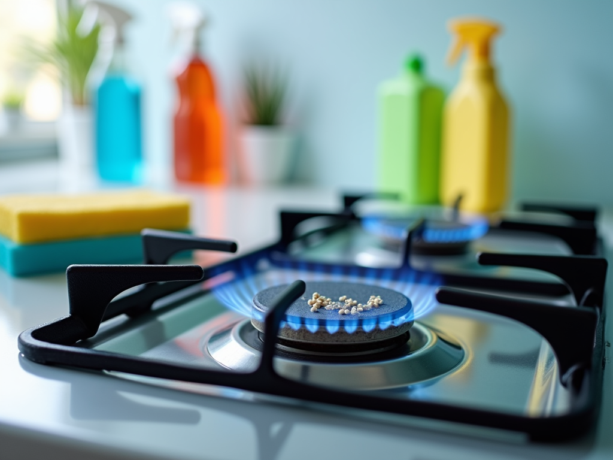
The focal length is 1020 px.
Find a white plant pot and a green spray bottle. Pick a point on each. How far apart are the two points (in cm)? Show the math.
White plant pot: at (76, 138), depth ≈ 164.6 cm
Green spray bottle: at (409, 135), depth ≈ 134.5 cm
Gap in the image plane ≈ 50.8 cm
Depth gap = 164.6 − 134.5 = 30.1 cm
Total distance = √(gap in the image plane² + depth gap²) = √(50.8² + 30.1²) = 59.0 cm
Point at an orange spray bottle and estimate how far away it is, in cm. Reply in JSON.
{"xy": [196, 107], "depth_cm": 150.3}
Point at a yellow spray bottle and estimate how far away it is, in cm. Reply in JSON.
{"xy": [475, 125], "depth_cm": 129.3}
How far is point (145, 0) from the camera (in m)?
1.657
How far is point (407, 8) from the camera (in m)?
1.442
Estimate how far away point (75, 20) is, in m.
1.662
